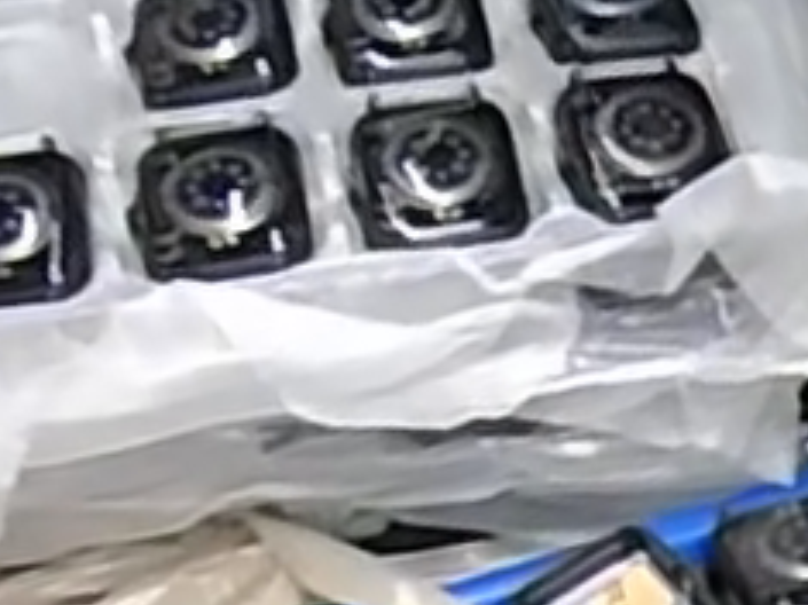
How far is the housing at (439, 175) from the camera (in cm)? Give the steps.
Endpoints: (350, 173), (520, 173)
Actual span ≈ 3.9 cm
Span in pixels = 520 − 350 = 170 px
Focal length ≈ 1970 px
Depth = focal length × actual span / span in pixels = 1970 × 3.9 / 170 = 45.2 cm
